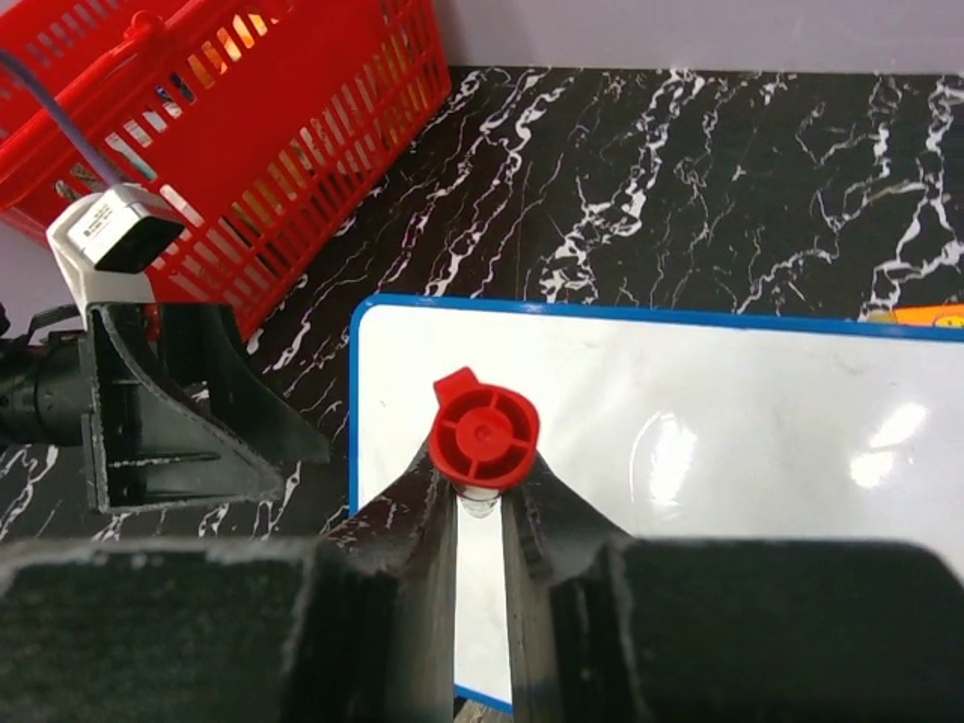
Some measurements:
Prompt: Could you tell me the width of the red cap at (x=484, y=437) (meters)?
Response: 0.016 meters.

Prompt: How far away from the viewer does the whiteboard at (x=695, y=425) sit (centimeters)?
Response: 24.1 centimeters.

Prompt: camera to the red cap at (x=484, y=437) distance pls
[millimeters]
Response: 93 millimeters.

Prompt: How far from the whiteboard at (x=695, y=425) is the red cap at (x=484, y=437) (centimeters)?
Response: 17.1 centimeters.

